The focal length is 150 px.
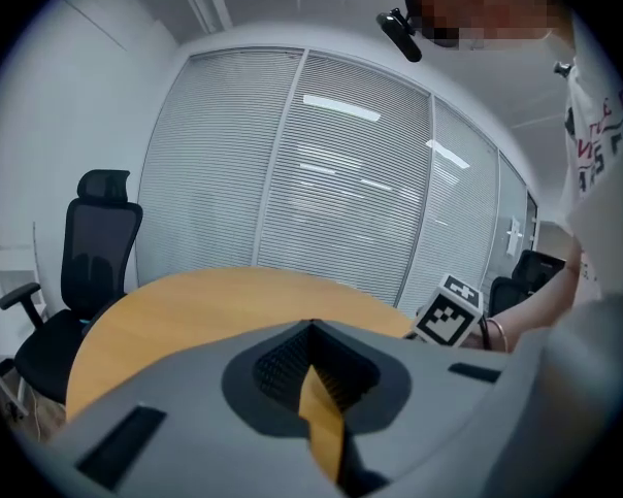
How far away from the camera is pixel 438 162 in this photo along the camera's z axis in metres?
0.82

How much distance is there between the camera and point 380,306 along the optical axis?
62.4 cm

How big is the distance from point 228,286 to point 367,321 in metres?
0.54

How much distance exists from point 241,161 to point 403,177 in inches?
37.83

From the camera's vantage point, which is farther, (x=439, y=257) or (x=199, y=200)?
(x=439, y=257)

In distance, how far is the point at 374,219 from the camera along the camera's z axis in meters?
0.87

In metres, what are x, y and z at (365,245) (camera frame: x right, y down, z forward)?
(0.323, -0.018, 0.901)

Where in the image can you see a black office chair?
[92,254]

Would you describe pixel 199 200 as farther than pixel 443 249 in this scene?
No

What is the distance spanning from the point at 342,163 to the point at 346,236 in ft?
1.37

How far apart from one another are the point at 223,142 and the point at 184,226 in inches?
21.80

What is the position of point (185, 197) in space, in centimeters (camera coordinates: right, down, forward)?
(-76.0, -31.1, 75.4)

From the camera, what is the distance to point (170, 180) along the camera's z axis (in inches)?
28.32

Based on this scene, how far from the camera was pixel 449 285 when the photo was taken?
0.602 ft

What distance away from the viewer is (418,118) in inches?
29.52

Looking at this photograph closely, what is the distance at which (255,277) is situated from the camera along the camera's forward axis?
2.294ft

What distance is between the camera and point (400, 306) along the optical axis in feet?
3.27

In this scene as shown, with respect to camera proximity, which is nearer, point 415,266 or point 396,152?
point 396,152
